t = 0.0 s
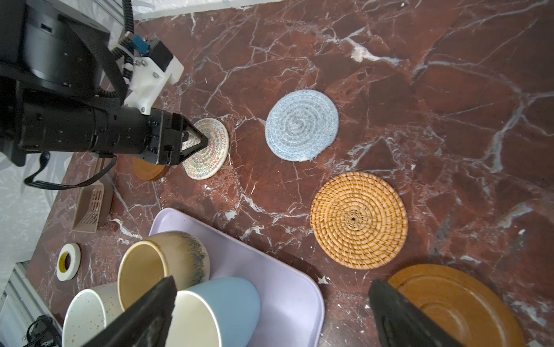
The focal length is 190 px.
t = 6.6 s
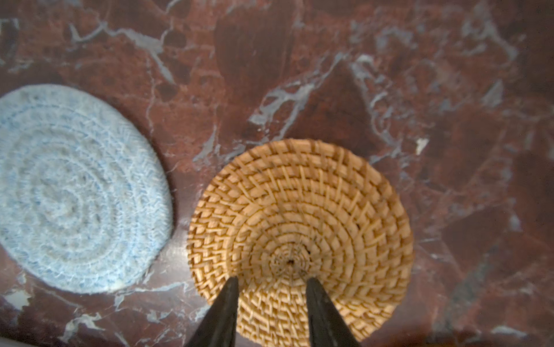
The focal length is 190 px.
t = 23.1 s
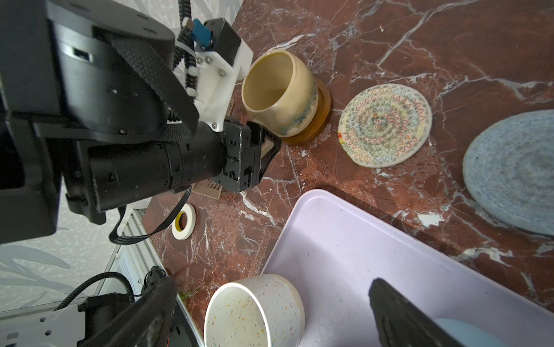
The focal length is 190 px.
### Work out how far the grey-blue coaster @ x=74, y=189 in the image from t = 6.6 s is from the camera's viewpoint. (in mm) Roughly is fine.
Estimated at 95mm.

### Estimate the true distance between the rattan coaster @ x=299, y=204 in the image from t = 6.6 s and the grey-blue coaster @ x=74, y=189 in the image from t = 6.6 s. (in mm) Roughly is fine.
About 113mm, straight-line.

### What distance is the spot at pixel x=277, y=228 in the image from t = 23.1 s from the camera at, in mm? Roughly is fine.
About 308mm from the camera.

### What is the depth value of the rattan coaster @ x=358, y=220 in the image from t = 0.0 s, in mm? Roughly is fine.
It's roughly 240mm from the lens.

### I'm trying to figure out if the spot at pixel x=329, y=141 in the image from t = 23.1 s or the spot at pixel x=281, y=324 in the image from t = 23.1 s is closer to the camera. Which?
The spot at pixel x=281, y=324 in the image from t = 23.1 s.

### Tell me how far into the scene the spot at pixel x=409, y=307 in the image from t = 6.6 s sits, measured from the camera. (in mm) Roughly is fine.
The depth is 101mm.

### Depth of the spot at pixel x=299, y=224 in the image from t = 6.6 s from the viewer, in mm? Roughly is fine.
Depth: 89mm.

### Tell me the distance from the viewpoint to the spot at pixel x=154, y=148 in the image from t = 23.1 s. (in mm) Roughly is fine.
148mm.

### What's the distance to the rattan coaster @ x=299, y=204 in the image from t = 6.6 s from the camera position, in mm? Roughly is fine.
Somewhere near 87mm.

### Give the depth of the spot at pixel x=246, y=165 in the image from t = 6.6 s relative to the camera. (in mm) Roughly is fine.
86mm or so.

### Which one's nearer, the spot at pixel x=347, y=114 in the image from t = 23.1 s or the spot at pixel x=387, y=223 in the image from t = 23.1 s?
That's the spot at pixel x=387, y=223 in the image from t = 23.1 s.

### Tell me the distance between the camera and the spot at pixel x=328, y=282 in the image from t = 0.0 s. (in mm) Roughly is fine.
Depth: 242mm.

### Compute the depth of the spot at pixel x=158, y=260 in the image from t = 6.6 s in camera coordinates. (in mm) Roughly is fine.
107mm, roughly.

